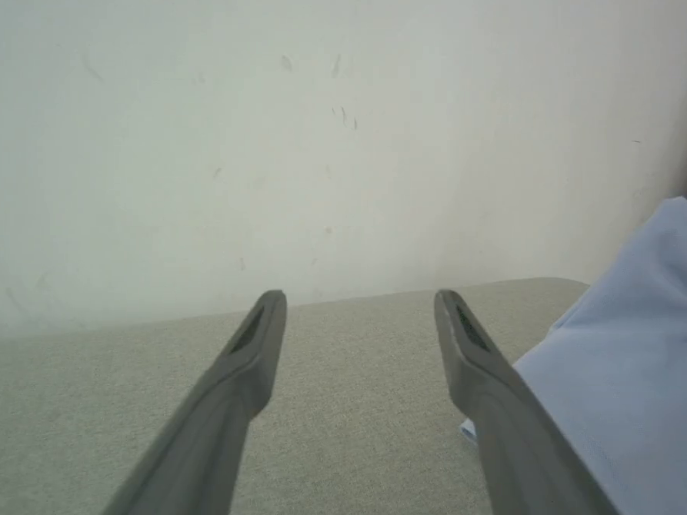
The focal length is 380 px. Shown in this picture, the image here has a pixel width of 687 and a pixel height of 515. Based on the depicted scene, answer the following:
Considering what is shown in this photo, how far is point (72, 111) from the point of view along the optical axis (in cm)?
39.6

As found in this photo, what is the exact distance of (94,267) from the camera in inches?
18.66

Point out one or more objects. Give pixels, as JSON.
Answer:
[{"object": "cloth", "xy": [650, 380]}]

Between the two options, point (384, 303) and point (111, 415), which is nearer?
point (111, 415)

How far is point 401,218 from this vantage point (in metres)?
0.609

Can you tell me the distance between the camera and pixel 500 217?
2.262ft

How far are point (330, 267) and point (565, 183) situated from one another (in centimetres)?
49.7

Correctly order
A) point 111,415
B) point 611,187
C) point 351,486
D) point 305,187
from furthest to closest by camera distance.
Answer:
point 611,187, point 305,187, point 111,415, point 351,486

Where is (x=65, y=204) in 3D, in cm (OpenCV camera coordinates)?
(-30.8, -5.9, 43.3)

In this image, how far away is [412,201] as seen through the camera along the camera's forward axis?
0.603 m

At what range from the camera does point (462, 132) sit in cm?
57.7

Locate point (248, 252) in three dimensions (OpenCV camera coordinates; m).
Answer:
(-0.133, -0.007, 0.539)

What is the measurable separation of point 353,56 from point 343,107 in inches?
2.48

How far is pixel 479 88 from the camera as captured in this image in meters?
0.552

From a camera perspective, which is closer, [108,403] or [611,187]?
[108,403]

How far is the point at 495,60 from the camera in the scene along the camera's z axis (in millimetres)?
539

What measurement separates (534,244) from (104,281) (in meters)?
0.744
